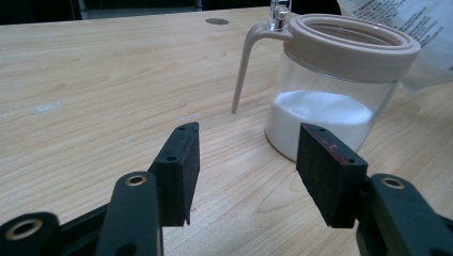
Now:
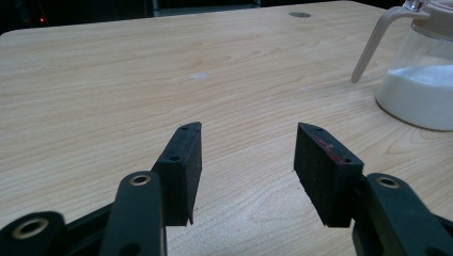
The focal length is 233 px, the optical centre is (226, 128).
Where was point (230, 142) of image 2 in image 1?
hidden
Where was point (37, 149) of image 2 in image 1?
out of view
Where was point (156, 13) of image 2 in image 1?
[84, 14]
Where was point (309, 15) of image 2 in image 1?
[227, 22]
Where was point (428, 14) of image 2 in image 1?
[291, 35]
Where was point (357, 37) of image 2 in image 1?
[269, 48]
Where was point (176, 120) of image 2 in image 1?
out of view
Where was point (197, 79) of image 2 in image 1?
[43, 113]
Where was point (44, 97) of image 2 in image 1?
out of view
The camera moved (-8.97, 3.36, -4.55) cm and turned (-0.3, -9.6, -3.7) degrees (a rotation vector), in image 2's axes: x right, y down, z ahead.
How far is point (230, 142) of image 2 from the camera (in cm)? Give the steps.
Same point in image 1: hidden, so can't triangulate
Estimated depth ≈ 19.0 cm
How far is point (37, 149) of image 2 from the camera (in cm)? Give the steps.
Same point in image 1: out of view, so can't triangulate
Estimated depth ≈ 17.8 cm
